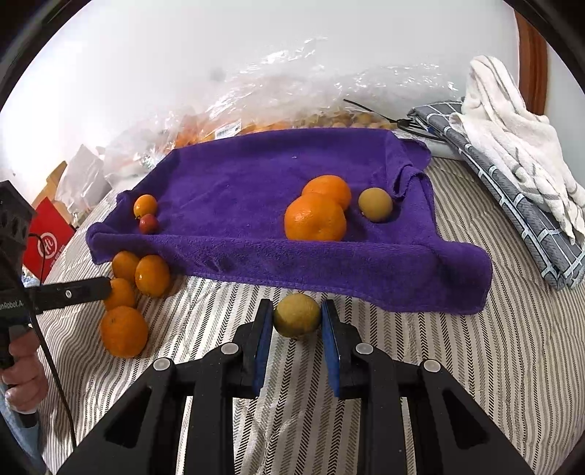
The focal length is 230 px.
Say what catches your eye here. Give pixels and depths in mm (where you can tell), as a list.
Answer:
- yellow-green fruit [297, 315]: 109 mm
- small red fruit [149, 224]: 201 mm
- red box [48, 241]
- towel [256, 175]: 256 mm

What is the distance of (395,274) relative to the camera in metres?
0.116

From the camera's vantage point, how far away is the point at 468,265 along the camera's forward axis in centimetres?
10.6

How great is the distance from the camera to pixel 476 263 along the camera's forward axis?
106 millimetres

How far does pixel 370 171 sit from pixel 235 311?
19.5 centimetres

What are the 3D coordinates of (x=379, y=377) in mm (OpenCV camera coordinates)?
(28, 43, 63)

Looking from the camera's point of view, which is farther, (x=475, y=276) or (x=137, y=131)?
(x=137, y=131)

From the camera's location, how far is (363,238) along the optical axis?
6.40 inches

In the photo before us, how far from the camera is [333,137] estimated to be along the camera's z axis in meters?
0.256

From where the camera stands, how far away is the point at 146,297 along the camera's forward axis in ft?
0.530

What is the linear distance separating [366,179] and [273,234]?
0.115m

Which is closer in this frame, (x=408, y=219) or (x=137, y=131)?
(x=408, y=219)

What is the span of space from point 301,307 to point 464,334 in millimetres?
107

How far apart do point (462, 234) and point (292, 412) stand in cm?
18.8

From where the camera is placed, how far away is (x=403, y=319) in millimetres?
123

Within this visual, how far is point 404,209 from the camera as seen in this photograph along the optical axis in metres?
0.160

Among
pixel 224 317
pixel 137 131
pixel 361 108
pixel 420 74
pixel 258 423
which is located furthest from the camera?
pixel 137 131

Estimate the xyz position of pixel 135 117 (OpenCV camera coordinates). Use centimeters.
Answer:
(-42.7, -34.7, 40.9)
